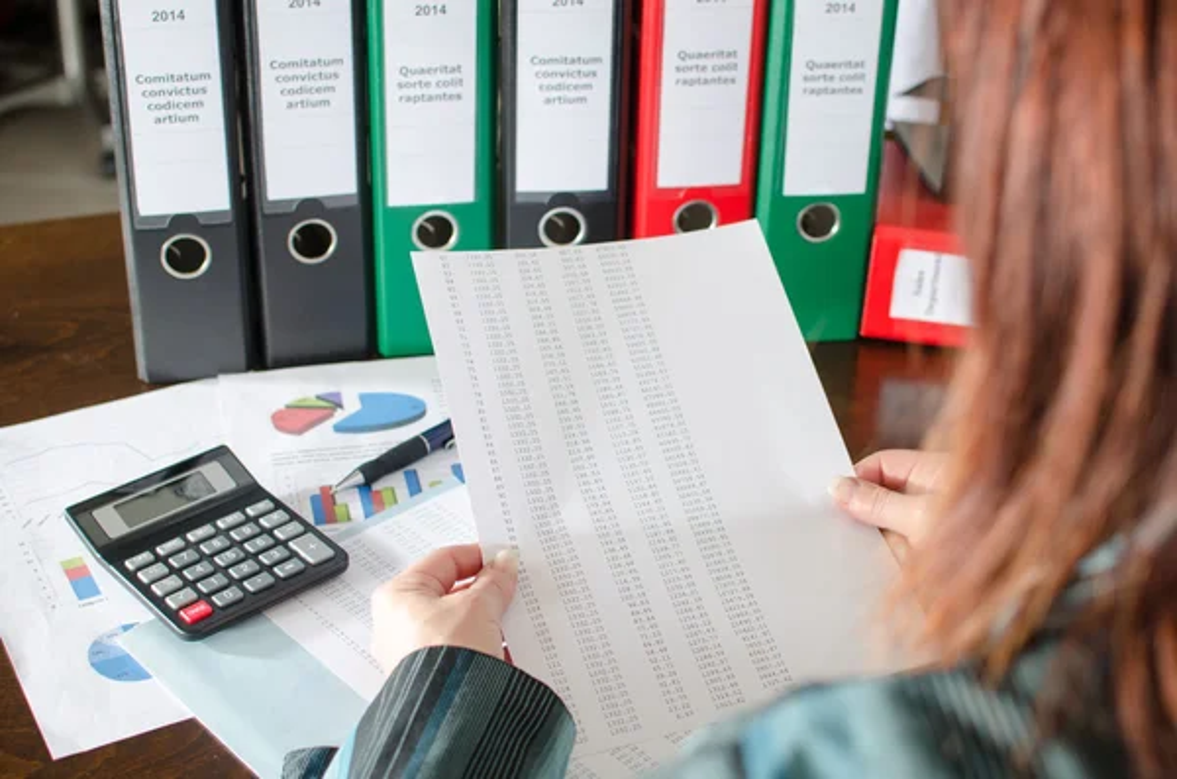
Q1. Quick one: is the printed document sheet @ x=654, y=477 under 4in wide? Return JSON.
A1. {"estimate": false}

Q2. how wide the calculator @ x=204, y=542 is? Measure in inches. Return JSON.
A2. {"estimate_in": 3.8}

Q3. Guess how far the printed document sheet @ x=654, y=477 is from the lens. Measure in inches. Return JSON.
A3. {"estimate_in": 39.6}

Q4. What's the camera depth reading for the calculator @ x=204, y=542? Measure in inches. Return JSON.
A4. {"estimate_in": 39.6}

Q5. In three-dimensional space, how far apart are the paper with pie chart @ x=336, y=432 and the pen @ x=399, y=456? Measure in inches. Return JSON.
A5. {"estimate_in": 2.0}

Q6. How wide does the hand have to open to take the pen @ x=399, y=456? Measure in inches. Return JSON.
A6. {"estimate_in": 0.5}

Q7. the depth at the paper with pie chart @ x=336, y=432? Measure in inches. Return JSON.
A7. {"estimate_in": 44.4}

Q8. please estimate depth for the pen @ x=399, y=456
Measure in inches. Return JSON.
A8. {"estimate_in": 43.2}

